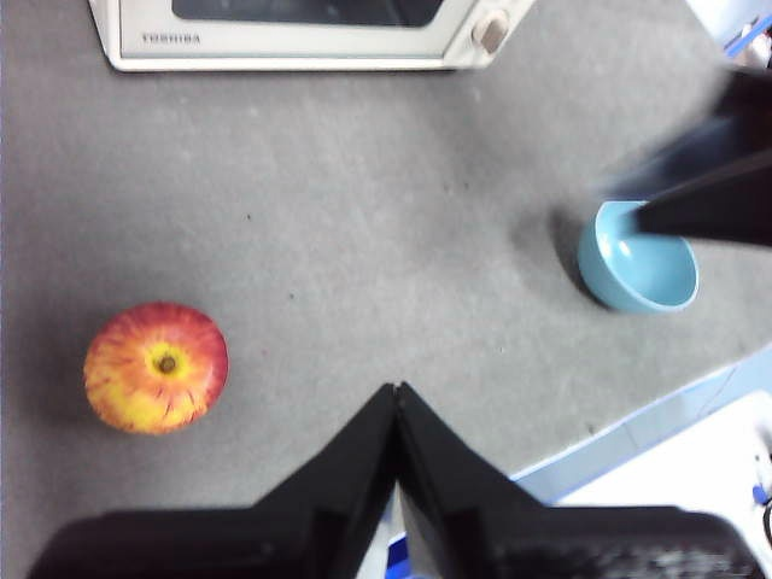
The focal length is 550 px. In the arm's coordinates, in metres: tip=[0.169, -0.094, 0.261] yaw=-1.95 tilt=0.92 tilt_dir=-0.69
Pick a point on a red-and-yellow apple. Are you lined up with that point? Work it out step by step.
Red-and-yellow apple: pixel (155, 368)
Spot straight below the gripper: (241, 529)
Error right in the image ≈ -0.063 m
Error up in the image ≈ 0.069 m
Image right, in the arm's axes = (cos(yaw), sin(yaw)) = (cos(-1.95), sin(-1.95)) = (-0.370, -0.929)
Image up, in the arm's axes = (-sin(yaw), cos(yaw)) = (0.929, -0.370)
Move = error right × image right + error up × image up = -0.063 × (-0.370, -0.929) + 0.069 × (0.929, -0.370) = (0.087, 0.033) m
Target = tip + move = (0.169, -0.094) + (0.087, 0.033) = (0.256, -0.061) m
Length of the move = √(0.087² + 0.033²) = 0.093 m
Lined up (within 0.02 m)? 0.093 ≥ 0.02, so no
